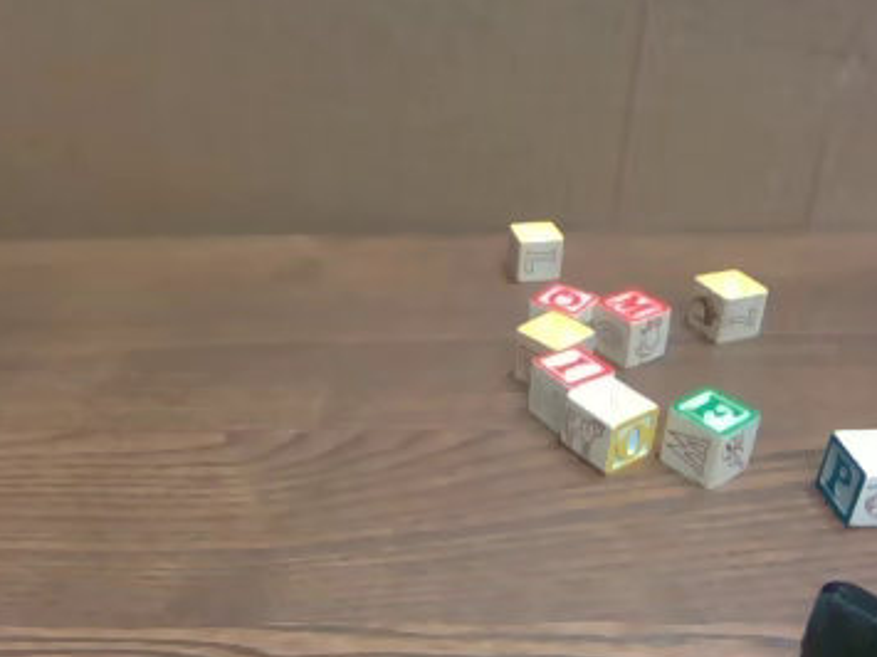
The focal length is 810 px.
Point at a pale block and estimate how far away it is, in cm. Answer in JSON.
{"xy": [611, 416], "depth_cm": 35.8}
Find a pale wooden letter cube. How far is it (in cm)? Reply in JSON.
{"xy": [727, 295], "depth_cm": 45.4}
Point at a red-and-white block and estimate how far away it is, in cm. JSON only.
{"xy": [628, 314], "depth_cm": 43.5}
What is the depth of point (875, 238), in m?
0.58
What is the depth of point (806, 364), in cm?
44.2
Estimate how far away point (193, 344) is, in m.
0.48
